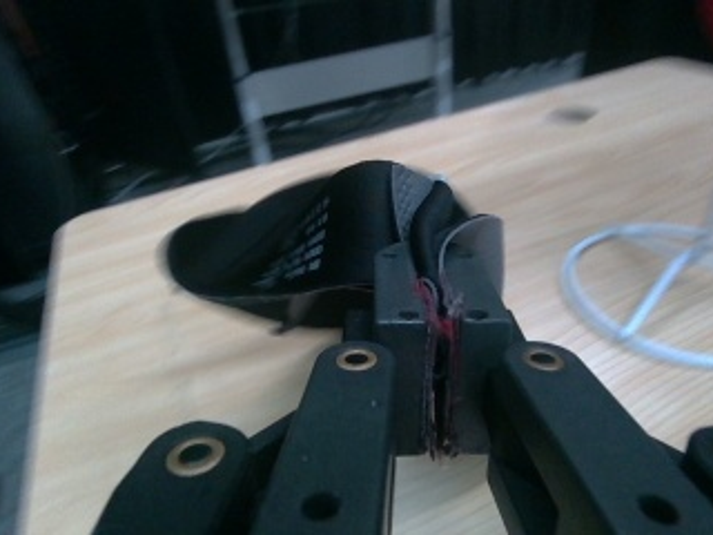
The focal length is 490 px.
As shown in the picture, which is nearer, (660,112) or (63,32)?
(660,112)

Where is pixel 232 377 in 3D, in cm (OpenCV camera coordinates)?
(-7.4, 6.6, 29.4)

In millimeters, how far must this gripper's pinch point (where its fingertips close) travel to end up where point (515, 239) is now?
279

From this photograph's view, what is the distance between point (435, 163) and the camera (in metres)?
0.49

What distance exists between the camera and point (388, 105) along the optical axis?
2.36 metres

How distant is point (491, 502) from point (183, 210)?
38.0 centimetres

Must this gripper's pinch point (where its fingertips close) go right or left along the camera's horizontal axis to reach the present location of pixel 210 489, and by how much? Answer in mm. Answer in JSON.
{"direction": "left", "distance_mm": 30}

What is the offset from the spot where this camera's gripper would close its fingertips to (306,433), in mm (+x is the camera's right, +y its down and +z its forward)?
(-20, 12, -55)

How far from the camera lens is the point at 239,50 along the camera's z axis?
155.3cm

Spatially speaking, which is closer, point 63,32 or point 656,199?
point 656,199

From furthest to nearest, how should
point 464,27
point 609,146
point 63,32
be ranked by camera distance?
point 464,27
point 63,32
point 609,146

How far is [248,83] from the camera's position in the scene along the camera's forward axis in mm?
1635

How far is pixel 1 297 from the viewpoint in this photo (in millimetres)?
1416

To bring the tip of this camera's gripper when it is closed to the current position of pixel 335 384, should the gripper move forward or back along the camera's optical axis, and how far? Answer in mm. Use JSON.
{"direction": "back", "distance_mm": 46}

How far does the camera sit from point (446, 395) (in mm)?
84

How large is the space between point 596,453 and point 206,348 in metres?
0.29

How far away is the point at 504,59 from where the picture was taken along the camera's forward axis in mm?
2489

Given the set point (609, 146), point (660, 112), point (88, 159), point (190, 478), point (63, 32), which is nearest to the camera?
point (190, 478)

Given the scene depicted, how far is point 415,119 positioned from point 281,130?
0.62 meters

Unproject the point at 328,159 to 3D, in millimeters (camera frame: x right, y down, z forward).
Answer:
(-30, -118, 529)

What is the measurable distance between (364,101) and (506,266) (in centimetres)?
215.5

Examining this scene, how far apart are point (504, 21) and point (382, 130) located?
909 millimetres

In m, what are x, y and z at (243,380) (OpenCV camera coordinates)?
(-0.067, 0.067, 0.292)

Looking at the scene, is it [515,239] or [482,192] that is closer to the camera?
[515,239]

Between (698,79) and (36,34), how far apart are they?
6.129 feet

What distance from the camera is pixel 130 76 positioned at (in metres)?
1.57

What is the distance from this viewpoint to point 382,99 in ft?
7.78
